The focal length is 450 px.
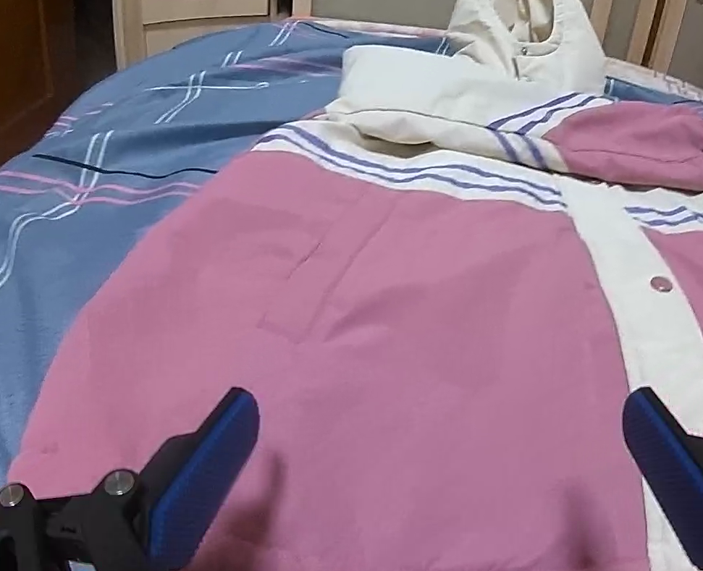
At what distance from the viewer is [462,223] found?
263 mm

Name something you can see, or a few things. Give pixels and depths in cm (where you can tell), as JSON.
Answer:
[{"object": "bed", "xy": [3, 265]}, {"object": "jacket", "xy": [438, 323], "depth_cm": 19.6}, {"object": "cream button strip", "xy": [656, 295], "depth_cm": 22.1}]

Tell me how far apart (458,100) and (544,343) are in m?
0.262

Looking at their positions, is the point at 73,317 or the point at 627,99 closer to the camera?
the point at 73,317

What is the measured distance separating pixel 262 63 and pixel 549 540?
1.958 feet

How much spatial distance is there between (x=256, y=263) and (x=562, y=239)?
7.43 inches

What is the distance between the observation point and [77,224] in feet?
0.911

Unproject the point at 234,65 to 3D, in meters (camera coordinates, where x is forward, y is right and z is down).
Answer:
(0.558, -0.177, -0.302)

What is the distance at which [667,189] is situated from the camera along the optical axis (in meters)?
0.338

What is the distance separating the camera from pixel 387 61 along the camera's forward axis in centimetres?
43.3

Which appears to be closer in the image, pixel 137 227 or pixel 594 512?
pixel 594 512

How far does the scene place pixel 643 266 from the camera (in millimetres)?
242

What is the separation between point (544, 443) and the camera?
6.30 inches

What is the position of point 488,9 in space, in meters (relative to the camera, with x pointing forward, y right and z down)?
(0.538, 0.184, -0.405)

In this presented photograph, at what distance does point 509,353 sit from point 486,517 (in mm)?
77

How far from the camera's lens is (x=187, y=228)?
0.220 m

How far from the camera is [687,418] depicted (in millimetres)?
162

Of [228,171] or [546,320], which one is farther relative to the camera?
[228,171]
